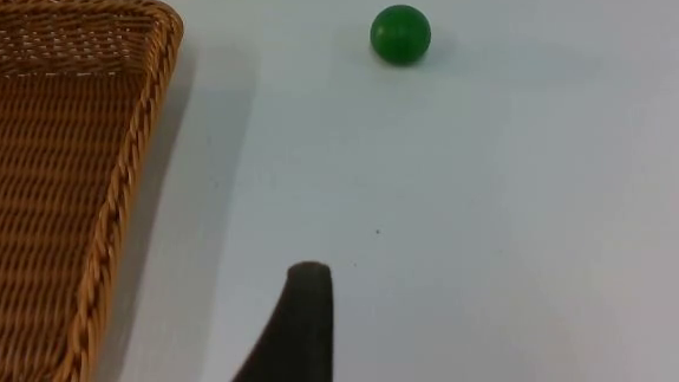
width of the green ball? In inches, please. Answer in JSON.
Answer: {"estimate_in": 1.7}
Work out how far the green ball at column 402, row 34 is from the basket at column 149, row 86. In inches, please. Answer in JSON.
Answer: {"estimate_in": 7.2}
